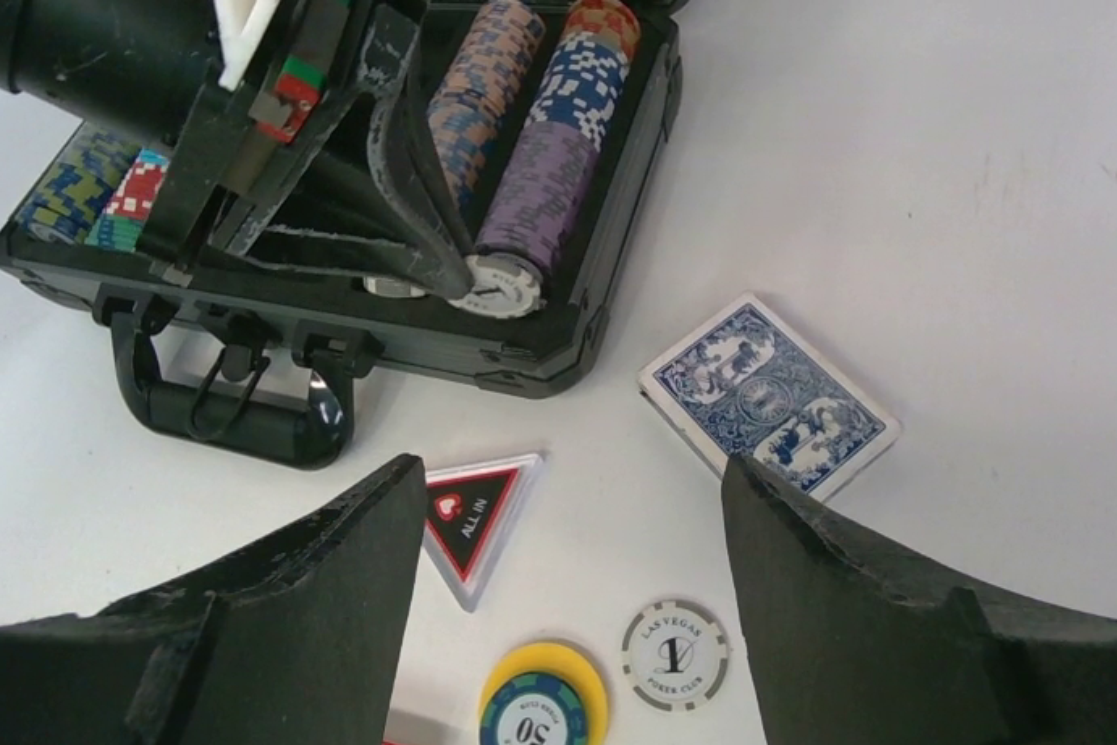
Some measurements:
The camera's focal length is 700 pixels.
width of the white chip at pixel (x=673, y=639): 0.040 meters.
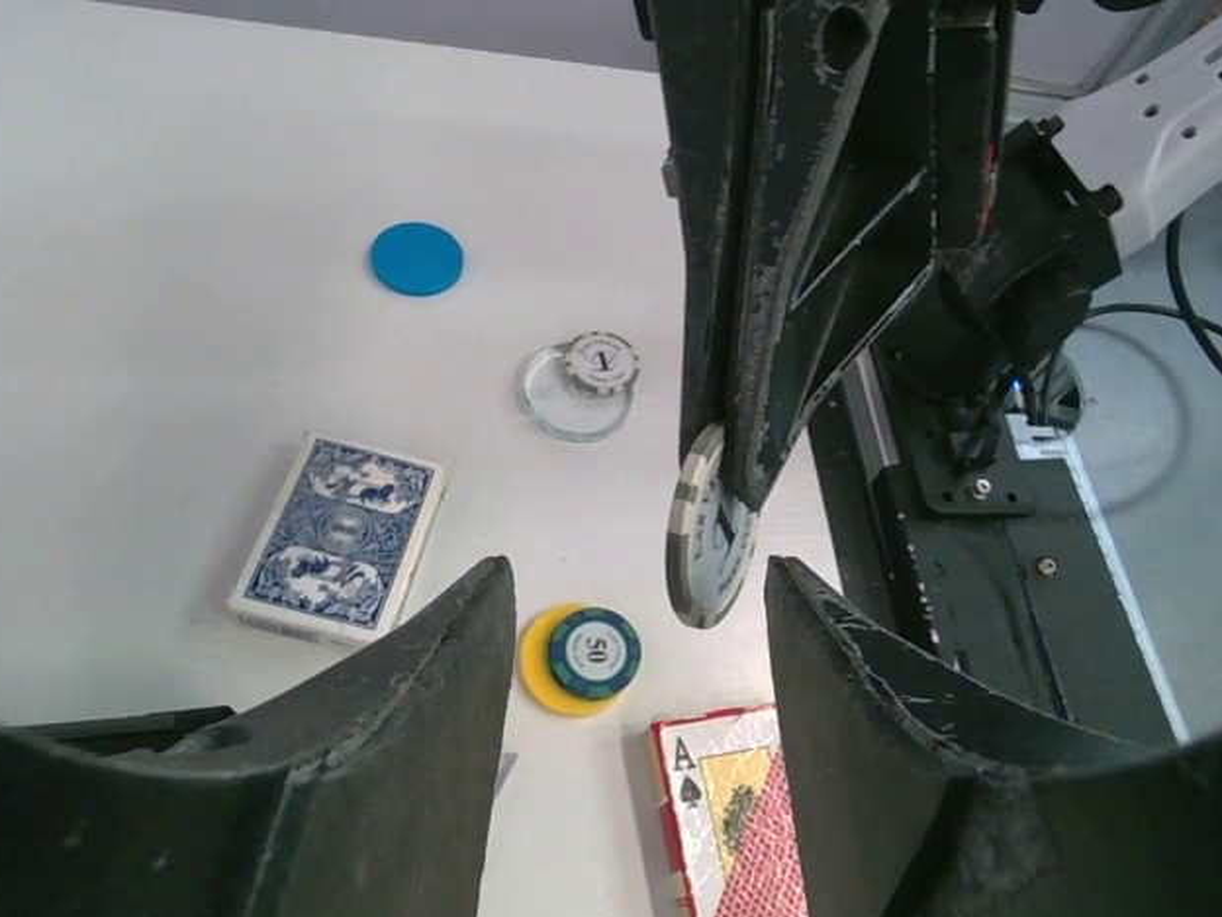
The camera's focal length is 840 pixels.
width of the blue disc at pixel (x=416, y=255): 0.051 meters.
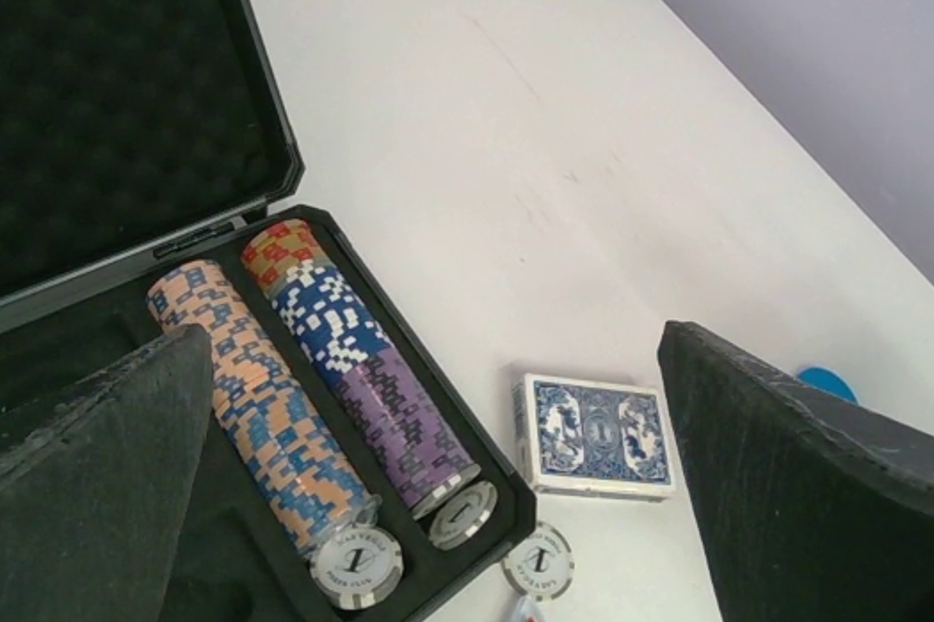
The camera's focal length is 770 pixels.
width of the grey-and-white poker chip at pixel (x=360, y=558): 0.037 meters.
